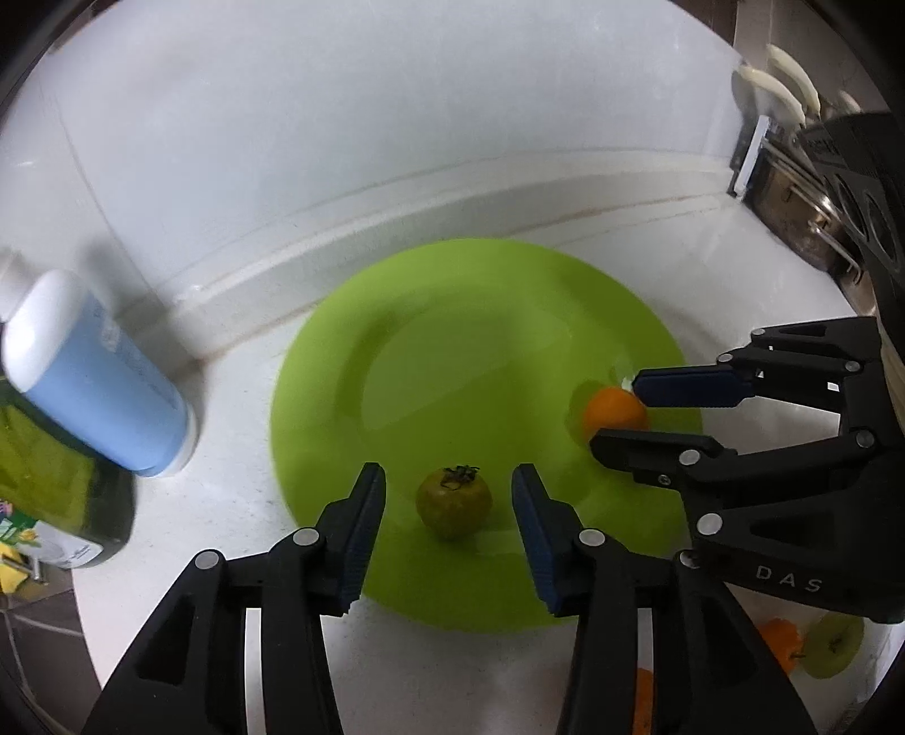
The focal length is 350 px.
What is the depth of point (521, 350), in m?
0.189
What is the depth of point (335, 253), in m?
0.200
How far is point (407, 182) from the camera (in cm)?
19.8
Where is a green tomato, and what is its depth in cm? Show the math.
Location: (453, 501)
Edge pixels: (419, 515), (488, 488)
Apparent size = sqrt((488 - 419)^2 + (515 - 488)^2) = 74 px
Actual size: about 2.8 cm
Distance = focal length * actual size / apparent size = 350 * 2.8 / 74 = 13.2 cm
